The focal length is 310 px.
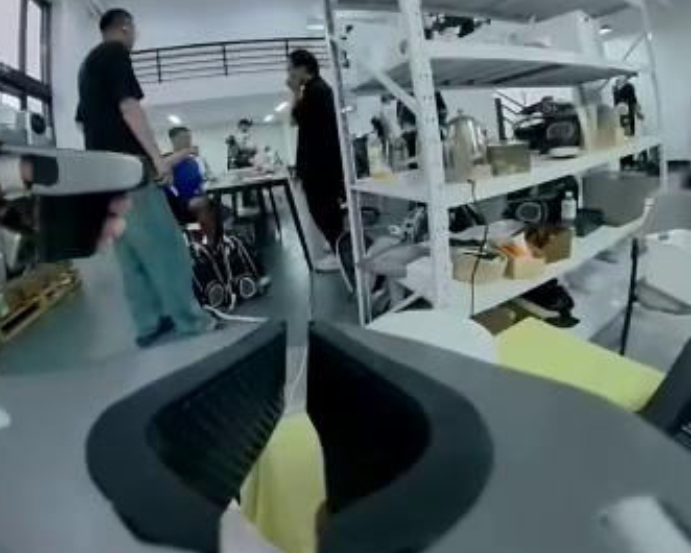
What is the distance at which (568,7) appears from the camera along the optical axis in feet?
4.128

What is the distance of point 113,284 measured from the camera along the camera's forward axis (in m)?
2.444

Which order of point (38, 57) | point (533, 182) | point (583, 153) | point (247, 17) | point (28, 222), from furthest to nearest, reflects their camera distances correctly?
point (247, 17), point (38, 57), point (583, 153), point (533, 182), point (28, 222)

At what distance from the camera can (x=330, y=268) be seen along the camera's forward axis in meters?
2.403

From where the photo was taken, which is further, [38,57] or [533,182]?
[38,57]

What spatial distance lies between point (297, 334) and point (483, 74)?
155.6cm

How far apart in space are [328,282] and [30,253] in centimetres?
207.2

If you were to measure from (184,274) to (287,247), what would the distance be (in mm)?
1637

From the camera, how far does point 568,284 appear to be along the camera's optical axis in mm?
1803

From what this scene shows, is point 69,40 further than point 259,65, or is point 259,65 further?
point 259,65

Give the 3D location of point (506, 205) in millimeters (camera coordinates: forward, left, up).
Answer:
(1811, -974, 376)

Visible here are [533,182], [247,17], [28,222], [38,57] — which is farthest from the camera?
[247,17]

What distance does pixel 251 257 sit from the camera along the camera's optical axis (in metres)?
1.988

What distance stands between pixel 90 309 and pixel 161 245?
1228 millimetres

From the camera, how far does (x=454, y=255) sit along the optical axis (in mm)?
1187

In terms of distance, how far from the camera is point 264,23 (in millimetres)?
5359

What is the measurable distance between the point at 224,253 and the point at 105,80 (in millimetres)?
1220

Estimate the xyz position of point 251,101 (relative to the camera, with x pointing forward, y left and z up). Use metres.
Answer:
(6.207, 2.128, 3.923)

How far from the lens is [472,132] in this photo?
2.878ft

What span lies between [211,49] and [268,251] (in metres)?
5.530

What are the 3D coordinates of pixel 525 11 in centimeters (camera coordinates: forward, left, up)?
(134.3, -115.9, 145.6)

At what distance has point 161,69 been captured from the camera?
5.069m

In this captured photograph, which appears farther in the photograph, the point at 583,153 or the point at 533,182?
the point at 583,153
